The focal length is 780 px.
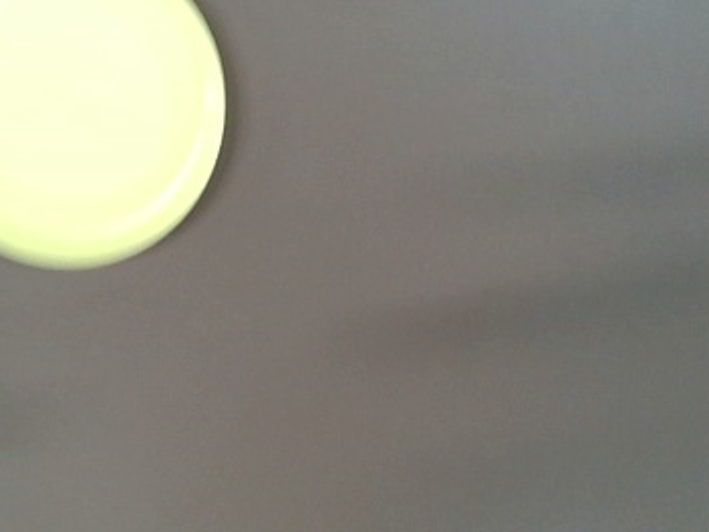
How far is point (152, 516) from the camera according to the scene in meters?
0.511

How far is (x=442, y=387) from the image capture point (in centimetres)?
51.8

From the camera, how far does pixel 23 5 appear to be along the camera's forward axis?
418 millimetres

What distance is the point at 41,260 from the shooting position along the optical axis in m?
0.452

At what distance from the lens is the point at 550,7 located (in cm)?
47.0

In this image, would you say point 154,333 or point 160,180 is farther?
point 154,333

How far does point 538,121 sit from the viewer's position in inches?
19.12

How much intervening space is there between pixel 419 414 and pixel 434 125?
0.611 ft

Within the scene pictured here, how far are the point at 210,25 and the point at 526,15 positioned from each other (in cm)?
18.4

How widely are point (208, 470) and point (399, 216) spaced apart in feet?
0.683

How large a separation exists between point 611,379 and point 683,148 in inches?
6.04

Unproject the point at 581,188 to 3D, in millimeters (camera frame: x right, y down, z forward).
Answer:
(137, -48, 499)

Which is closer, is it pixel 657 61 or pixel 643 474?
pixel 657 61

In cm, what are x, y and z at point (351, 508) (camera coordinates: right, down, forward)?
(-0.3, 16.5, 52.9)

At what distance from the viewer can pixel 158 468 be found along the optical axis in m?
0.503

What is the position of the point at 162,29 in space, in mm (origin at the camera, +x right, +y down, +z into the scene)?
(-109, -134, 431)

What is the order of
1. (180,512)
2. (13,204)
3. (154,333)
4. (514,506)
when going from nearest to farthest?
(13,204), (154,333), (180,512), (514,506)

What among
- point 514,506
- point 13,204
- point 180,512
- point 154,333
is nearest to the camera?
point 13,204

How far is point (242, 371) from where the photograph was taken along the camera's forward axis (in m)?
0.496

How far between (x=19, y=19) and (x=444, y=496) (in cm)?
40.3

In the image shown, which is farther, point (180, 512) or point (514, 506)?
point (514, 506)

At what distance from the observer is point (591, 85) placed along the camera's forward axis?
0.485m

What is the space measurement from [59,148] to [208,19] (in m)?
0.115
